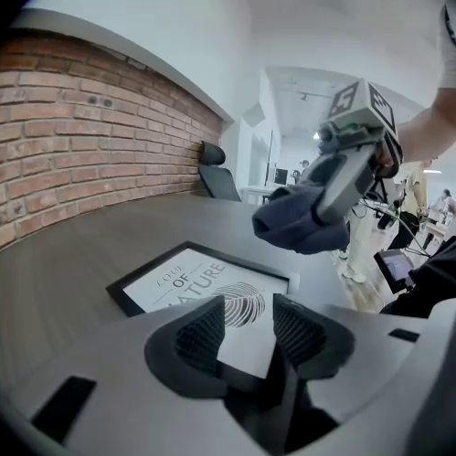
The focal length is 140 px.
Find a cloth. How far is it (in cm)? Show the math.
Pixel: (285, 223)
Opposite edges: (294, 186), (304, 253)
Size in pixels = √((304 - 294)² + (253 - 186)²) = 68 px
True size ≈ 6.3 cm
Distance from the camera = focal length · true size / size in pixels = 140 · 6.3 / 68 = 13.0 cm
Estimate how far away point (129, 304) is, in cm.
10.9
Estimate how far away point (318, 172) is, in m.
0.164
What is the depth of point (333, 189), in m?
0.115
